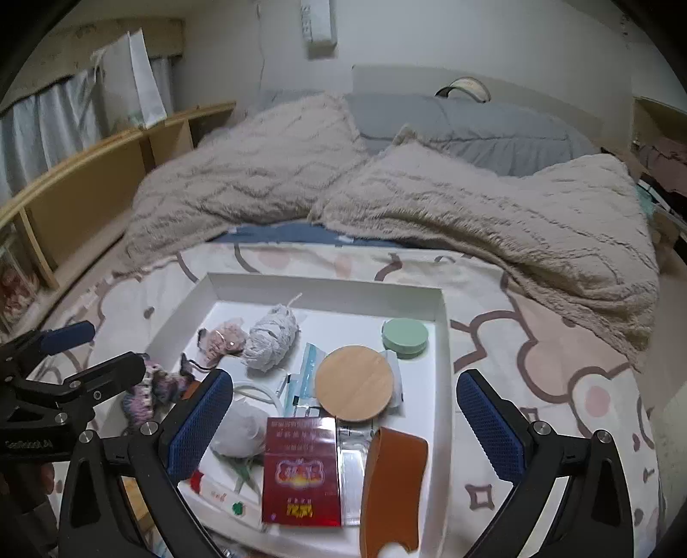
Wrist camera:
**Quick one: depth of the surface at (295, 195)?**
I'd say 0.548 metres.

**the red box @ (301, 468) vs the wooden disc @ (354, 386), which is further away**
Looks like the wooden disc.

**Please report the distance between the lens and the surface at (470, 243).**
That's 0.353 metres.

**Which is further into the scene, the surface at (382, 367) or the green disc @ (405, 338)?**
The green disc @ (405, 338) is the farther one.

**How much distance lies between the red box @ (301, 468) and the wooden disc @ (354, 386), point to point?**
I'd say 0.081 metres.

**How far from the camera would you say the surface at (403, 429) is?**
0.212 metres or so.

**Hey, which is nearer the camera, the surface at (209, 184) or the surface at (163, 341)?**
Should be the surface at (163, 341).

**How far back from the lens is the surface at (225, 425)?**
0.175 metres, roughly.

